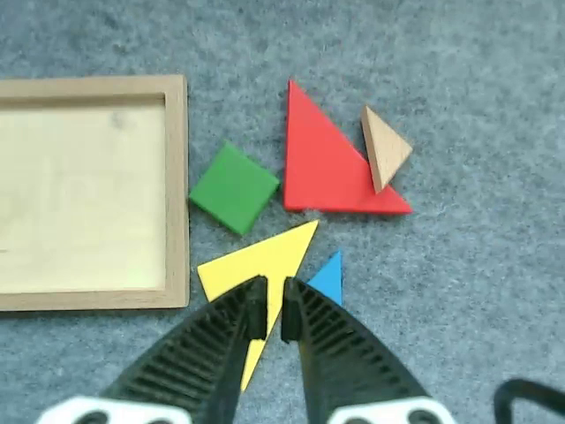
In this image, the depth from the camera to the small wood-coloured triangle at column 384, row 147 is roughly 20 cm.
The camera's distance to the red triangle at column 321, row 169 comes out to 21 cm.
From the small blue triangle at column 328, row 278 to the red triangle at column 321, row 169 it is 6 cm.
